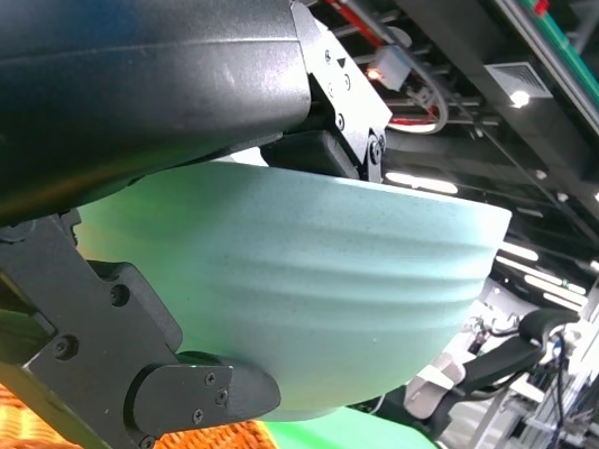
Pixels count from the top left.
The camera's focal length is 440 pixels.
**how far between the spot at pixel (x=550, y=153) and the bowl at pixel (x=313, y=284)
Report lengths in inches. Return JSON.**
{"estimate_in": 197.3}

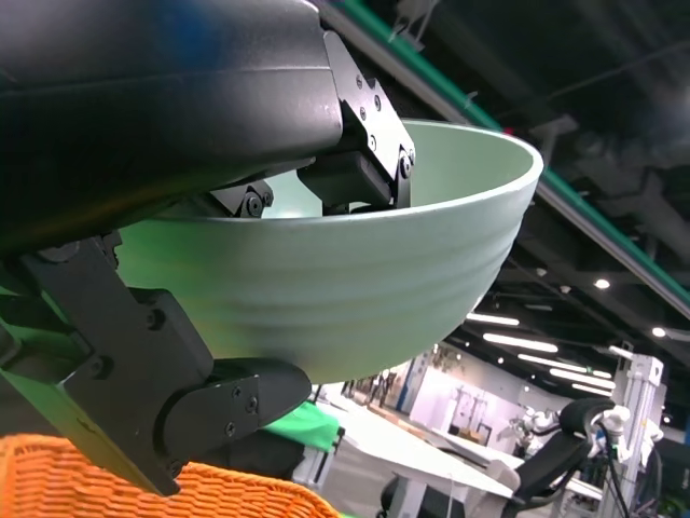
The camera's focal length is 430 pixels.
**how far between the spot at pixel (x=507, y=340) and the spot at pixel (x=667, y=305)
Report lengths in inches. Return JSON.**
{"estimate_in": 74.7}

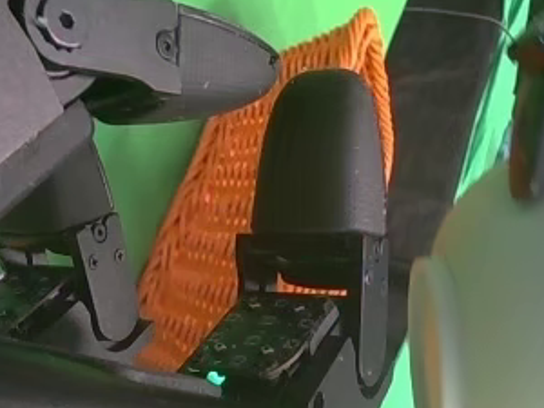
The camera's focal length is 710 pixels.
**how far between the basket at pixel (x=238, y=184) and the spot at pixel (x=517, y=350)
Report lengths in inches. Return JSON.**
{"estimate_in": 7.7}

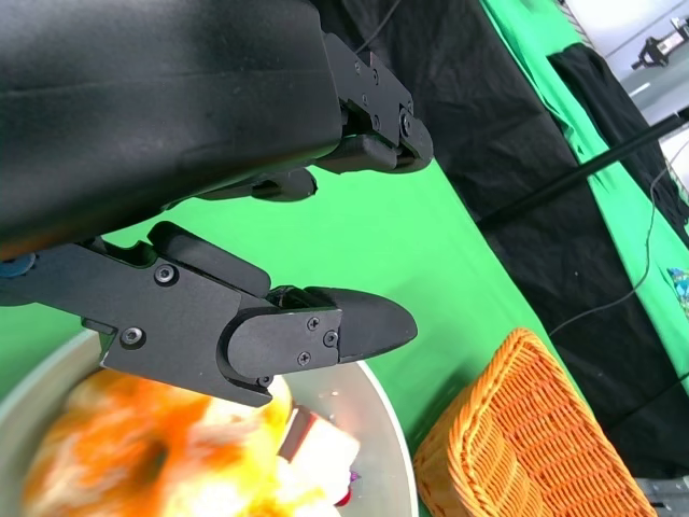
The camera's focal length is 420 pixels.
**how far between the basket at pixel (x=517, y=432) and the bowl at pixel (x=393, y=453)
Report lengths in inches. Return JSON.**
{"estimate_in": 9.3}

